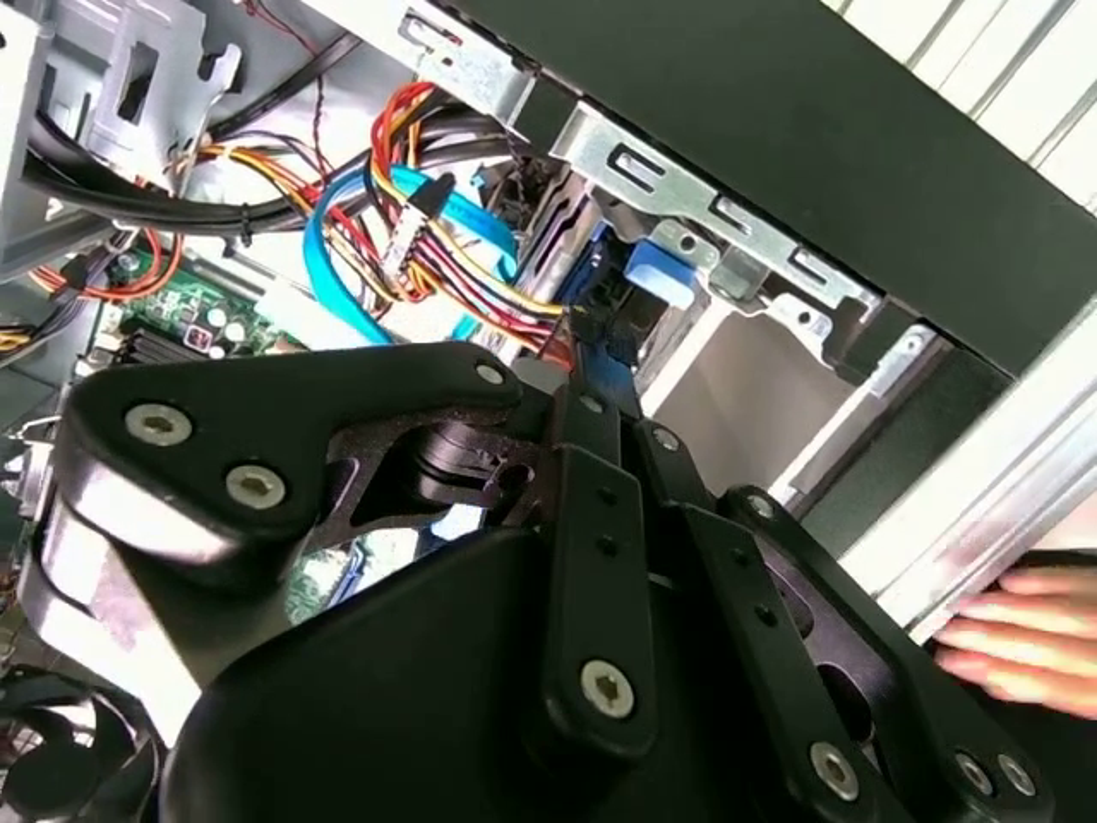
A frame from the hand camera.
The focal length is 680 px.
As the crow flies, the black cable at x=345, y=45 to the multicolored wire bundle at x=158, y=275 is 124 millimeters.
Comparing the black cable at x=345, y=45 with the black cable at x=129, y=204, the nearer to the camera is the black cable at x=129, y=204.
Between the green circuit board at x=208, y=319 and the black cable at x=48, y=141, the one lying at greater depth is the green circuit board.
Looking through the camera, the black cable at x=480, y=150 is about 230 millimeters away.
